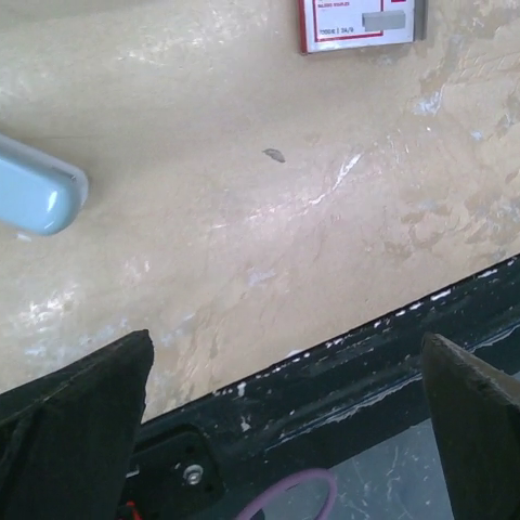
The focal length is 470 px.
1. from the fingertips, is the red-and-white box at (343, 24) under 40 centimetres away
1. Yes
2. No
1. Yes
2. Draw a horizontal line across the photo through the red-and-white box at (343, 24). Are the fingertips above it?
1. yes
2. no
2. no
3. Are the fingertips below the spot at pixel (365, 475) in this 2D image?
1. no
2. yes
1. no
